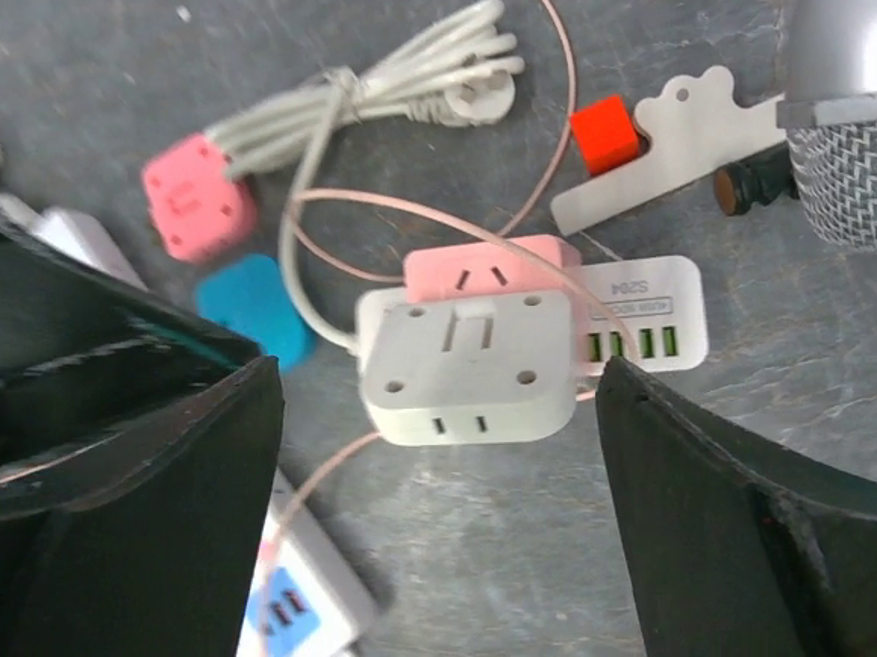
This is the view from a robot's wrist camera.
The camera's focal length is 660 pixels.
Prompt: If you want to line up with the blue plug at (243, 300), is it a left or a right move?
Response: left

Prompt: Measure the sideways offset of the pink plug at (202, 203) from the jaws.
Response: Approximately 13.8 cm to the left.

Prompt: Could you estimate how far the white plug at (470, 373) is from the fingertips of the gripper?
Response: Around 5.3 cm, I'd say.

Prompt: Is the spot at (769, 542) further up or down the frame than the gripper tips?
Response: The spot at (769, 542) is further down in the frame.

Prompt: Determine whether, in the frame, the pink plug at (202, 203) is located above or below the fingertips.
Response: The pink plug at (202, 203) appears above the fingertips in the frame.

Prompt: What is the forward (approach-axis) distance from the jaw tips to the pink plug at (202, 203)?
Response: 19.5 cm or so.

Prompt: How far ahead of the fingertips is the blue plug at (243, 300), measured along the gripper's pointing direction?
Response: About 14.2 cm, forward only.

